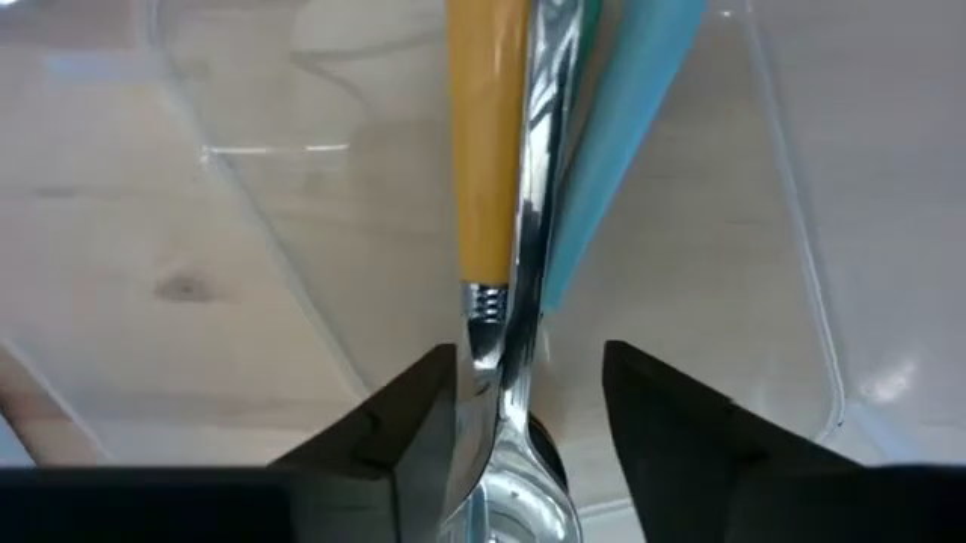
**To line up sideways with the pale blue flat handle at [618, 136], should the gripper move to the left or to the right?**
right

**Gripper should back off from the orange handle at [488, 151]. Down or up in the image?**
down

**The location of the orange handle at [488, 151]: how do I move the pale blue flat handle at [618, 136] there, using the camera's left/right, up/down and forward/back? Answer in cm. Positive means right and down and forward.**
-2.3, +0.3, -0.1

